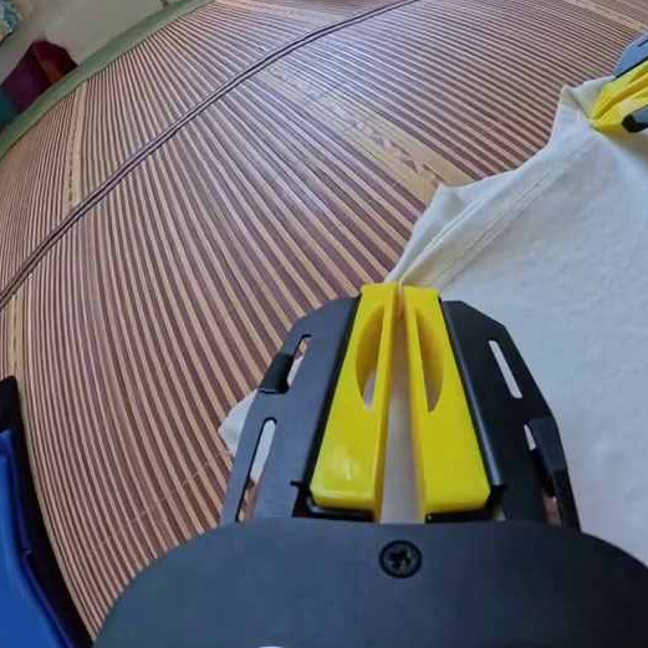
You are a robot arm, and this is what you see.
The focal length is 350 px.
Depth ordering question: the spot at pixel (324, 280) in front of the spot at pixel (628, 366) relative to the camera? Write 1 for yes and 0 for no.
0
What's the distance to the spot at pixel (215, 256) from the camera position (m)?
0.299
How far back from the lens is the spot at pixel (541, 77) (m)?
0.270
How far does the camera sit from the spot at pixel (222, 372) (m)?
0.255
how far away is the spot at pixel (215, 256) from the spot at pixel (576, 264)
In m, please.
0.286
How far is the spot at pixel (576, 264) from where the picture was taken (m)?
0.192
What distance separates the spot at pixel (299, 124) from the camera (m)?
0.335
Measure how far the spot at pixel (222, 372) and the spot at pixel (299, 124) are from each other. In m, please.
0.260
